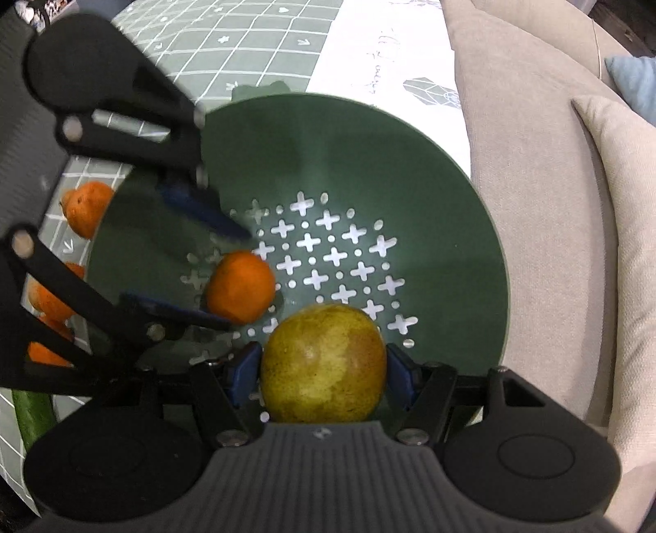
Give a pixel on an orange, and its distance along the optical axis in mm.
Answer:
[240,287], 155 mm

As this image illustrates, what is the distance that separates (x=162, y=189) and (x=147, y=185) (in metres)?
0.04

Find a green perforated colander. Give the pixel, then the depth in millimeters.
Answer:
(431, 163), 143 millimeters

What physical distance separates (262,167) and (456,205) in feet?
0.38

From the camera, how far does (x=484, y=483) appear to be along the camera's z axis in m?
0.04

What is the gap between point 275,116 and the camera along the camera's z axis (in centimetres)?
15.2

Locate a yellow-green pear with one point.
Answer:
[323, 364]

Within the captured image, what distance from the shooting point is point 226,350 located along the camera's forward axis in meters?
0.18

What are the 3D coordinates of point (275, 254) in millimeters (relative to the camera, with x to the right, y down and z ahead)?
(-32, -15, 204)

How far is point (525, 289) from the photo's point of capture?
0.683 ft

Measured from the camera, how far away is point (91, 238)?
18.6 centimetres

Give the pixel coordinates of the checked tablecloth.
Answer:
(254,37)

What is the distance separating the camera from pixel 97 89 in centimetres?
7.0

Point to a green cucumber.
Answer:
[30,414]

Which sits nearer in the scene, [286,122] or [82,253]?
[286,122]

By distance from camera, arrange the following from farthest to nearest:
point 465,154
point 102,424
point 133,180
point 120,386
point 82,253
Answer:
point 465,154 → point 82,253 → point 133,180 → point 120,386 → point 102,424

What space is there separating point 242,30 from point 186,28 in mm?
93

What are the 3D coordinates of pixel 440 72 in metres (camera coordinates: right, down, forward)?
(0.131, -0.227, 0.269)

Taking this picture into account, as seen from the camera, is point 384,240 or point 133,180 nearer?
point 133,180

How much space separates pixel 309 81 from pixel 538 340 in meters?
0.31

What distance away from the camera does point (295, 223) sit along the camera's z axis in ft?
0.69

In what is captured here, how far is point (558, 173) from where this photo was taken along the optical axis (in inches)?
9.25
